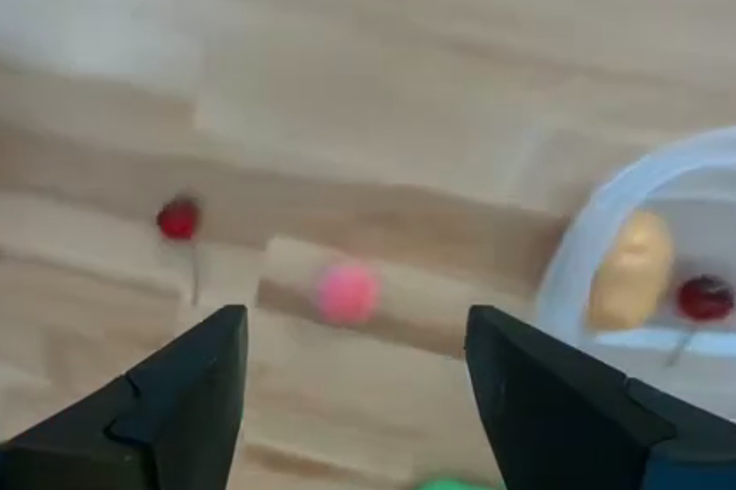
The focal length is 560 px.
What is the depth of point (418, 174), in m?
0.275
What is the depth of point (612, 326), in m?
0.248
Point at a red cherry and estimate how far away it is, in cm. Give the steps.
Location: (703, 298)
Edge pixels: (705, 276), (705, 321)
Size in pixels = 321 - 276 = 45 px
Actual size ≈ 2.2 cm
Depth = focal length × actual size / size in pixels = 560 × 2.2 / 45 = 27.4 cm
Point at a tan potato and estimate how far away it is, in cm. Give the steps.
Location: (634, 272)
Edge pixels: (608, 329), (659, 219)
Size in pixels = √((659 - 608)² + (329 - 219)²) = 121 px
Actual size ≈ 5.2 cm
Depth = focal length × actual size / size in pixels = 560 × 5.2 / 121 = 24.1 cm
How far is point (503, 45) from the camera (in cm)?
25.3
